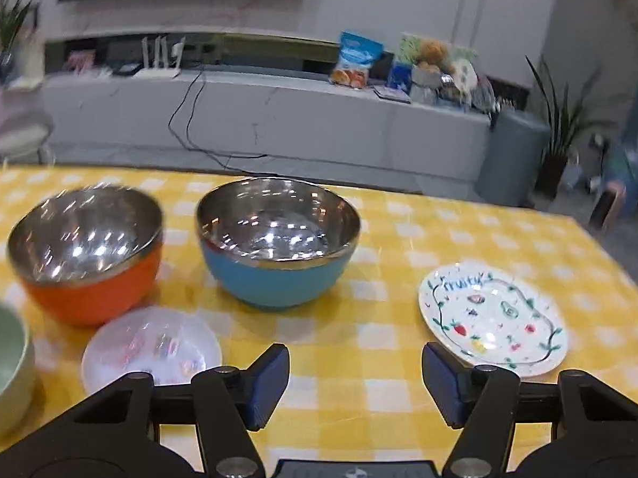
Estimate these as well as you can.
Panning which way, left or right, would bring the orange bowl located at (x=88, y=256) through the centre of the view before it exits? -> left
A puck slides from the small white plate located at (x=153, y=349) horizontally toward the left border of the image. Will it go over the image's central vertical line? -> no
